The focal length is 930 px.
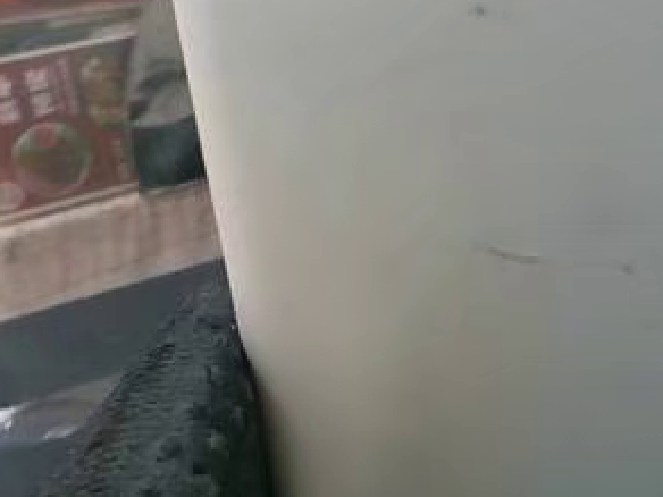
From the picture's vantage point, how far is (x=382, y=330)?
0.230 feet

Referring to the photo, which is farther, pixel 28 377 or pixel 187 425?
pixel 28 377

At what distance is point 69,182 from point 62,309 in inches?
12.88

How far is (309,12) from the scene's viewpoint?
6.5 centimetres

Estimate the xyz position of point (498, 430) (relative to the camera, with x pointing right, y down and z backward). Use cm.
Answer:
(1.3, 1.4, -7.0)

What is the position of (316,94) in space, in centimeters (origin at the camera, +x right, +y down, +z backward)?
(-0.1, -1.1, -6.6)

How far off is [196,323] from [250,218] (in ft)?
0.05

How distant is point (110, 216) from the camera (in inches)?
41.22

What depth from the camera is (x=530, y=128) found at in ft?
0.21

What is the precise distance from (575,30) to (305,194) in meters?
0.02

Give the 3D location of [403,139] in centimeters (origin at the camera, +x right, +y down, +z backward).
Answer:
(0.5, -0.8, -6.5)

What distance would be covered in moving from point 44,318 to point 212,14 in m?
0.72

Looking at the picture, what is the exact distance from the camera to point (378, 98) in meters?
0.07

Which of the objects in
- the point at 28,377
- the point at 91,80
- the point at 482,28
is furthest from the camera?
the point at 91,80

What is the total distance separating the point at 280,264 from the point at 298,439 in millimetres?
16

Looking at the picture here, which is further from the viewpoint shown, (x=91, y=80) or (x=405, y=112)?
(x=91, y=80)

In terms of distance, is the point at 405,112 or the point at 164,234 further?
the point at 164,234

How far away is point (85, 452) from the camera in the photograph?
6.8cm

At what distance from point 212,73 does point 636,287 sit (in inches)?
1.38

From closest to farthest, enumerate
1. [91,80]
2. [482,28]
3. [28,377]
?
[482,28] → [28,377] → [91,80]

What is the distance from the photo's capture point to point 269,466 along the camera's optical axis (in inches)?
3.20

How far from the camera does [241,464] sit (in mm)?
72

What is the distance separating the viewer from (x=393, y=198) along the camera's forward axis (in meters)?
0.07
